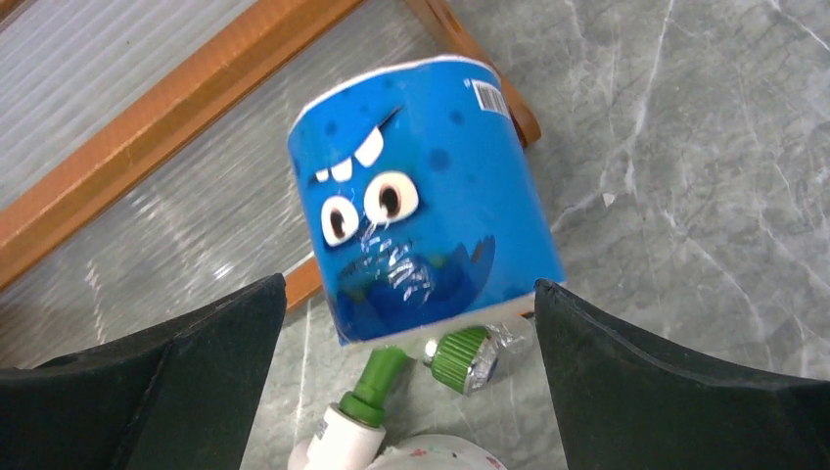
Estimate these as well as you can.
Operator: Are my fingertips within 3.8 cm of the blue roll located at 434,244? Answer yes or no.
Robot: Yes
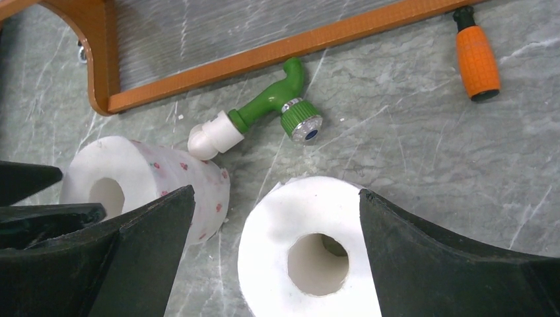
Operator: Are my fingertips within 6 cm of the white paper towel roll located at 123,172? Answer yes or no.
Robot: No
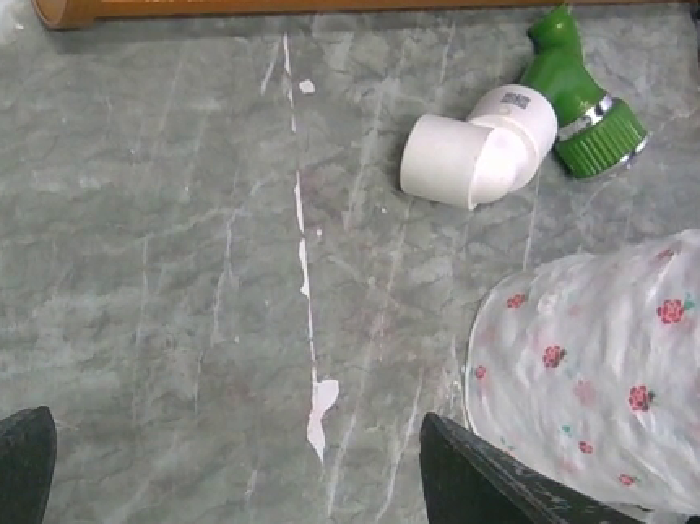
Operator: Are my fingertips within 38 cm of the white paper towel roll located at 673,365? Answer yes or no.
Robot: Yes
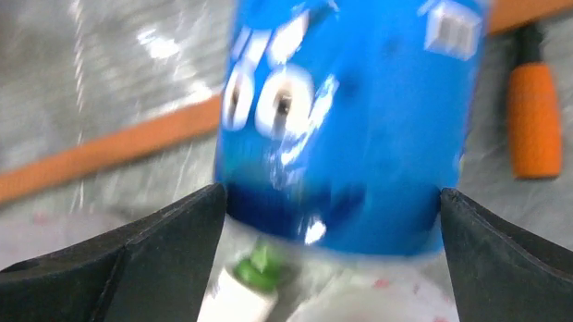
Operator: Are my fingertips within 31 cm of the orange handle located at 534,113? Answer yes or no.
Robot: Yes
